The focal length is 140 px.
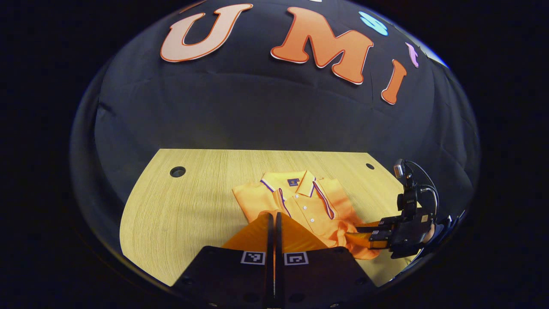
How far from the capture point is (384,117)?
0.521 metres

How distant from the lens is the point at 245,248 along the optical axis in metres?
0.075

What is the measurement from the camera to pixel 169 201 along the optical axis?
26.9cm

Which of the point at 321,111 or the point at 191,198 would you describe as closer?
the point at 191,198

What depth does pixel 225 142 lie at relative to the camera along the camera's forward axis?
19.64 inches

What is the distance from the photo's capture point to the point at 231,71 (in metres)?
0.317

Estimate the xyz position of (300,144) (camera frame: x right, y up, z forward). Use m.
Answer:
(0.113, 0.067, 0.581)

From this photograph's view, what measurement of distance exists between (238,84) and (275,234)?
43.0 cm

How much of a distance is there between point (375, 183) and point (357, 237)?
0.373 metres

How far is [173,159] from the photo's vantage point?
41.6cm

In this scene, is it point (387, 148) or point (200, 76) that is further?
point (387, 148)

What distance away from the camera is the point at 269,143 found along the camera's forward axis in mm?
547

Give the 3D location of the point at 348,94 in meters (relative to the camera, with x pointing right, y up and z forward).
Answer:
(0.290, 0.285, 0.429)

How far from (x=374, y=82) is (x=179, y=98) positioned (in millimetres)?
766

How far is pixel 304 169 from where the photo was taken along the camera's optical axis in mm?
497

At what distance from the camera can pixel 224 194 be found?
0.340m

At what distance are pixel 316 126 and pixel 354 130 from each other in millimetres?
226

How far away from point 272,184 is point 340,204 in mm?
216

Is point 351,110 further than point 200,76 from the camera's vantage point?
Yes

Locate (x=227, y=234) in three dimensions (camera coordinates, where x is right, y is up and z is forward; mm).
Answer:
(-101, -187, 243)

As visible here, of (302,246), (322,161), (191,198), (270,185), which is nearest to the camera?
(302,246)

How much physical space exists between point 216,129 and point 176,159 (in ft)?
0.663

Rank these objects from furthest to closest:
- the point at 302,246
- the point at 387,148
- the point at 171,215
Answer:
1. the point at 387,148
2. the point at 171,215
3. the point at 302,246
